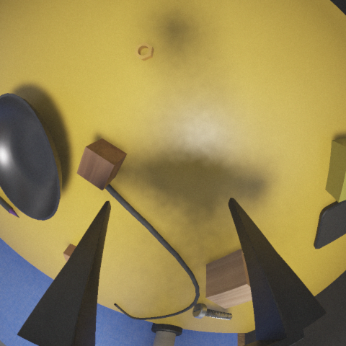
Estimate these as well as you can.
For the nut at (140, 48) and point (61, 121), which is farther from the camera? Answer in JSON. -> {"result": "point (61, 121)"}
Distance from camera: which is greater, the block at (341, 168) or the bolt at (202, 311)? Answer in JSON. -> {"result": "bolt"}
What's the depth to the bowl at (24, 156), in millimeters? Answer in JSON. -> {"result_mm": 157}
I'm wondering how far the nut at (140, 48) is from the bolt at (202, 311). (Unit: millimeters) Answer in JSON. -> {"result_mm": 367}
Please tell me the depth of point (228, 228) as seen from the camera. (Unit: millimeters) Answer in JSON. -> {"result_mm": 166}
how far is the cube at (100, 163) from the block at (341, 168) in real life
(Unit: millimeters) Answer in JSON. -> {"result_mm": 216}
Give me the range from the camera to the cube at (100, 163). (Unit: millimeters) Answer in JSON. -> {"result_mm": 120}
